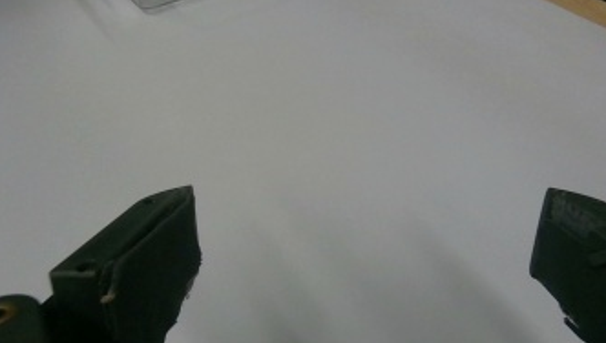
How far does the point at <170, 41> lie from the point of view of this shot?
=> approx. 32.9 cm
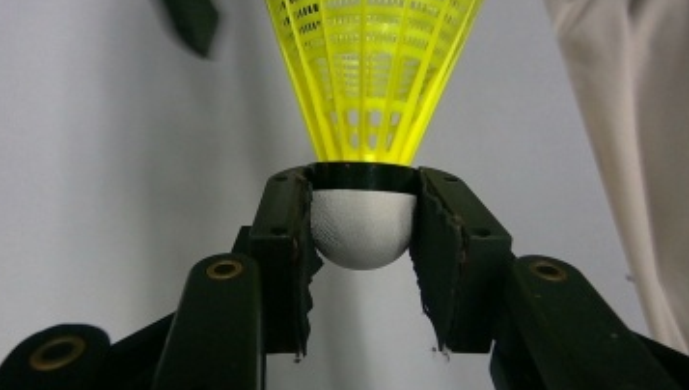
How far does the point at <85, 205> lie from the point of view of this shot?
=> approx. 20.2 cm
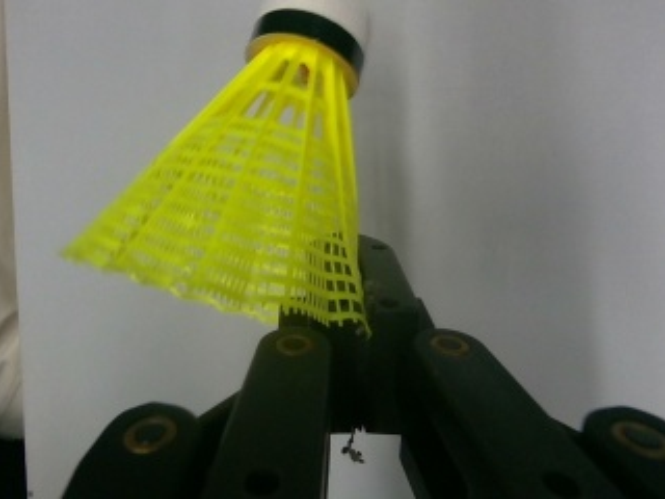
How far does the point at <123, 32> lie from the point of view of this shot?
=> approx. 17.5 cm
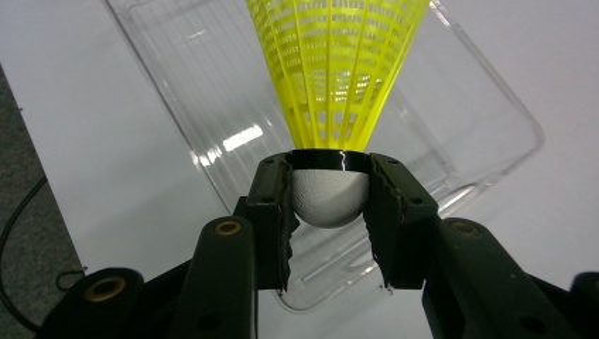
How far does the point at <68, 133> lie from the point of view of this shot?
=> approx. 21.1 cm
